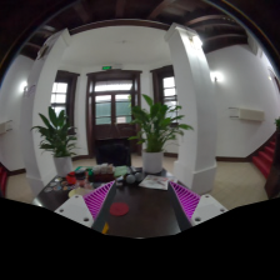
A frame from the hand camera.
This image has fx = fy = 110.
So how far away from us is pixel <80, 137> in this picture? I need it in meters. about 3.239 m
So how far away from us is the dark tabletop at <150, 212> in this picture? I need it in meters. about 0.376 m
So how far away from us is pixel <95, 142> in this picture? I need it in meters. about 1.241 m
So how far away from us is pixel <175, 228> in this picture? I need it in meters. about 0.272 m
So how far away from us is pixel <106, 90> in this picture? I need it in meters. about 3.515 m
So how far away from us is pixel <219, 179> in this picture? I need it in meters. about 1.634 m
